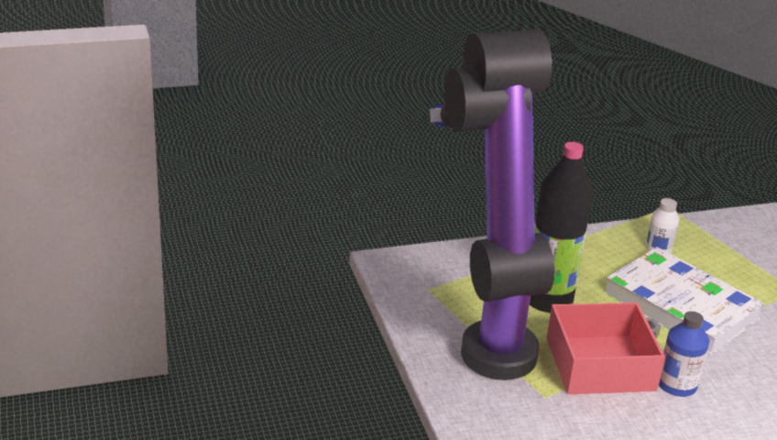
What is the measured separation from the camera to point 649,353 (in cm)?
190.9

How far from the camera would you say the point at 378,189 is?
382.8 cm

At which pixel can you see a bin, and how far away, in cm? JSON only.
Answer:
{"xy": [604, 340], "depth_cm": 199.0}

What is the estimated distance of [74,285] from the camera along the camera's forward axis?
2.763 m

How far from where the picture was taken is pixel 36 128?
2.523 metres

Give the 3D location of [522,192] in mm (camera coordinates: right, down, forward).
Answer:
(205, -43, 1782)

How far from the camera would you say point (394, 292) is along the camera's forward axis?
2.076 m

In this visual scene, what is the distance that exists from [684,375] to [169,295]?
5.856ft

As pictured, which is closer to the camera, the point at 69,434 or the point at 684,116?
the point at 69,434

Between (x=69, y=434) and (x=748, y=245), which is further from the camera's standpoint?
(x=69, y=434)

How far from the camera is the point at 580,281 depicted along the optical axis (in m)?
2.138

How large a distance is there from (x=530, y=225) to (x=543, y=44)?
0.277 metres

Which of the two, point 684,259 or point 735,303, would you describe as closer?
point 735,303

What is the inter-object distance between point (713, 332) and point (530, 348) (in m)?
0.325

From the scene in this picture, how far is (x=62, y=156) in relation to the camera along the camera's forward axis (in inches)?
101.41

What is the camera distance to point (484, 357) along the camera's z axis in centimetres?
188.0

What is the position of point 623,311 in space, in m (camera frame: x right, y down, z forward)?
(0.398, 0.154, 1.973)

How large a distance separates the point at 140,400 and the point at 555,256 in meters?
1.341
